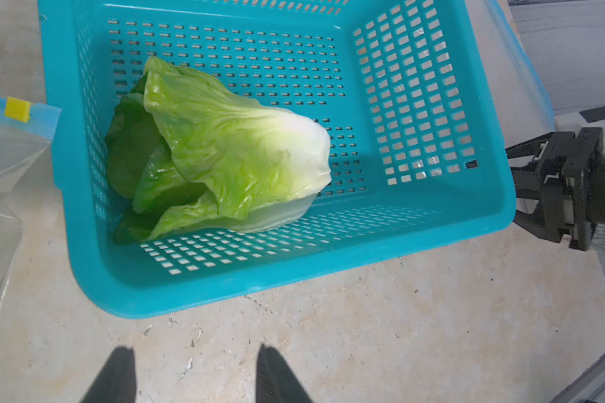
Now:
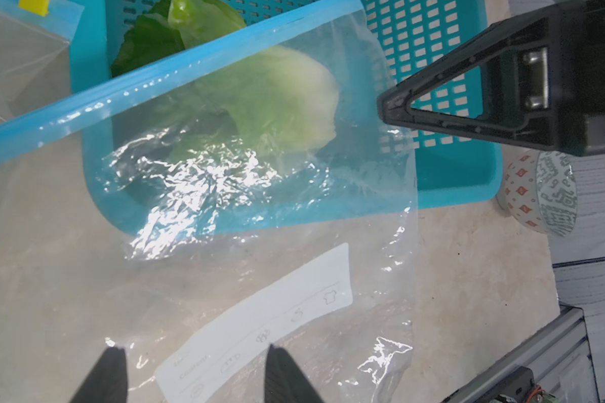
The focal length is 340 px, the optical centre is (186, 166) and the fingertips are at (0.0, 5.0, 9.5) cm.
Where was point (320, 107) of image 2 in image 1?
[309, 157]
